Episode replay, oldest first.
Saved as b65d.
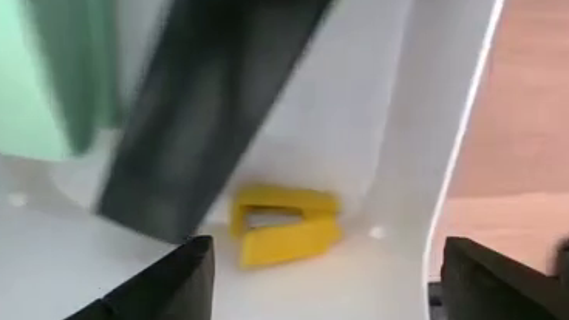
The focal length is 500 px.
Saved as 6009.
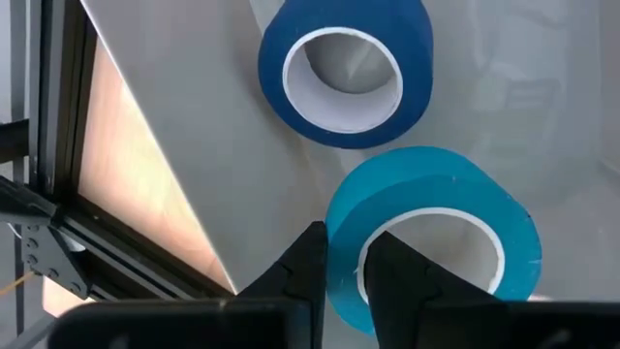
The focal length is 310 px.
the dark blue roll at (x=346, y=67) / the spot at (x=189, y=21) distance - 2.4 in
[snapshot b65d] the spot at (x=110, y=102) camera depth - 6.4 in
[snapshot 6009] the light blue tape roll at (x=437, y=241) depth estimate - 4.6 in
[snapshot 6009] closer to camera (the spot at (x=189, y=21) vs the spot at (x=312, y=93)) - the spot at (x=189, y=21)
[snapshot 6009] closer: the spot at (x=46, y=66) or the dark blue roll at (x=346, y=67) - the dark blue roll at (x=346, y=67)
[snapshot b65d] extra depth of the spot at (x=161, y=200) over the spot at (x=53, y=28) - 0.9 in
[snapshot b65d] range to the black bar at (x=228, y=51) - 4.8 in
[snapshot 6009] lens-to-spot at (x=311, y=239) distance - 3.5 in
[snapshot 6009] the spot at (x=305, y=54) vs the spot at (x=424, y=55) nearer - the spot at (x=424, y=55)
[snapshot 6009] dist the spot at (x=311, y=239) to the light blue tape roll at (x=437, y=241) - 2.2 in
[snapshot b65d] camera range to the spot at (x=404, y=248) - 7.0 in
